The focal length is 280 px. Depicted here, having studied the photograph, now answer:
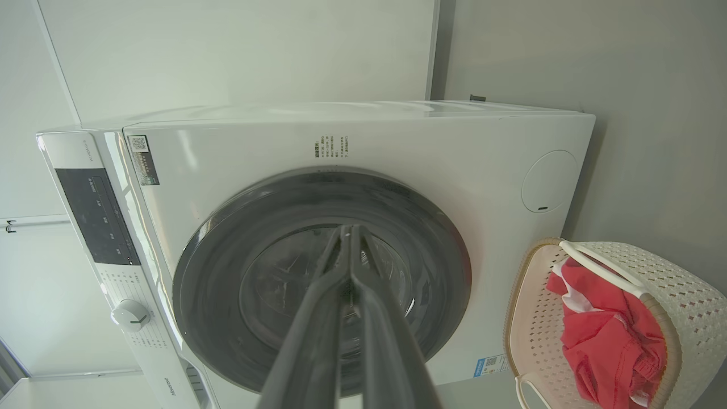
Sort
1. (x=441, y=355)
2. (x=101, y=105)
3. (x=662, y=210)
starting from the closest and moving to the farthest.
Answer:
(x=662, y=210) < (x=441, y=355) < (x=101, y=105)

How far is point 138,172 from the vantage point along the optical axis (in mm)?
386

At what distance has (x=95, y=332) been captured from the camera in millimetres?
1315

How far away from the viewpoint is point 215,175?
15.59 inches

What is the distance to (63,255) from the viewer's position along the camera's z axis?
3.901 feet

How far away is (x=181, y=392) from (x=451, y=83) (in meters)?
1.187

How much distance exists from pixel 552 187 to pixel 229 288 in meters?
0.565

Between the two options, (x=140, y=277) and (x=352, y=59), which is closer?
(x=140, y=277)

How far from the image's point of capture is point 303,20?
33.43 inches

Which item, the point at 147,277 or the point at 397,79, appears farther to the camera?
the point at 397,79

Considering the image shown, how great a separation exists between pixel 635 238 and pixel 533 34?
47.3 centimetres

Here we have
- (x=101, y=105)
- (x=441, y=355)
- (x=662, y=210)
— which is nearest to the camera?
(x=662, y=210)

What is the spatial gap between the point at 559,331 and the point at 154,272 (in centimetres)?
71.9

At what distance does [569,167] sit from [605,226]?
4.59 inches

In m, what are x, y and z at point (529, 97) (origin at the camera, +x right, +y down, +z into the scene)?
(0.370, -0.290, 0.612)

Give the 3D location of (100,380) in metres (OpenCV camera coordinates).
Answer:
(-1.386, 0.808, 1.393)

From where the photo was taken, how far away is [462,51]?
90.1 centimetres

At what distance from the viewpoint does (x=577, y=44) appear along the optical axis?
47.7cm

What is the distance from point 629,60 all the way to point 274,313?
2.341 ft

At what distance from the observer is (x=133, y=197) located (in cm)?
41.7

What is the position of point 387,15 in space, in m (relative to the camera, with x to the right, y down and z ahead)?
(0.075, -0.670, 0.867)

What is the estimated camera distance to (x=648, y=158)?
0.379m
